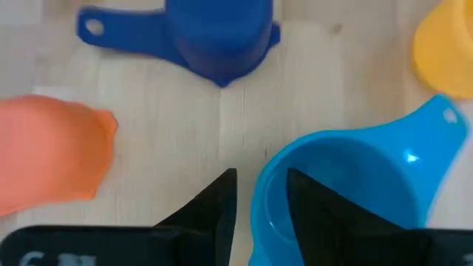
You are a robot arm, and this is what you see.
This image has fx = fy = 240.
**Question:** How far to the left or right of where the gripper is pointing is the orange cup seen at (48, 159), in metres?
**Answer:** 0.117 m left.

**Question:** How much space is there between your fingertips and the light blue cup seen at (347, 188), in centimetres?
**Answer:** Approx. 6.7 cm.

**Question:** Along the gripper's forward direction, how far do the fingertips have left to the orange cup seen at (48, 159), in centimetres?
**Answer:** Approx. 2.4 cm.

